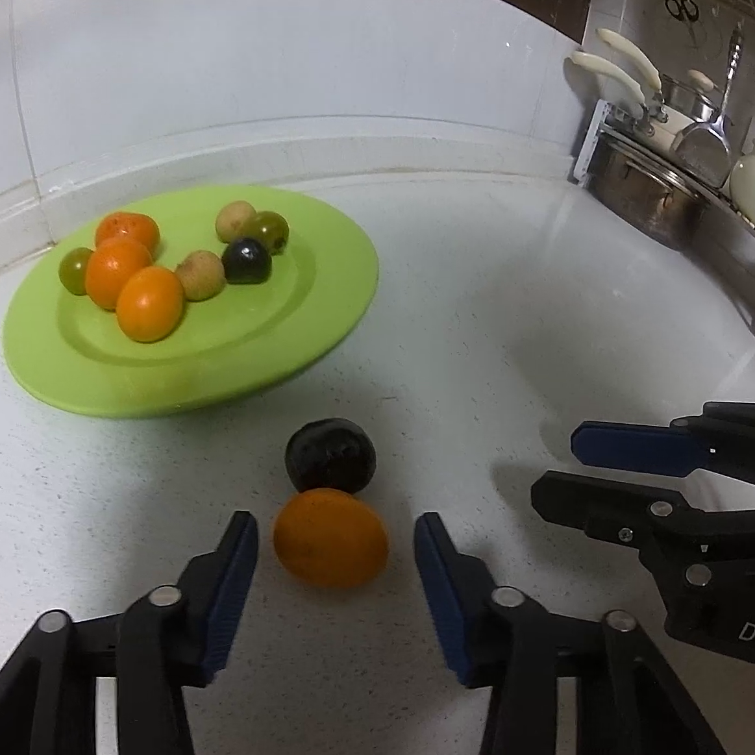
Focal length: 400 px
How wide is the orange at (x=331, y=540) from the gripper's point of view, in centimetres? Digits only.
3.4

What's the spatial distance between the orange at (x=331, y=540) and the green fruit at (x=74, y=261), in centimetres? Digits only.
20.8

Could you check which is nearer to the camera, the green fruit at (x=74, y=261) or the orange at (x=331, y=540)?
orange

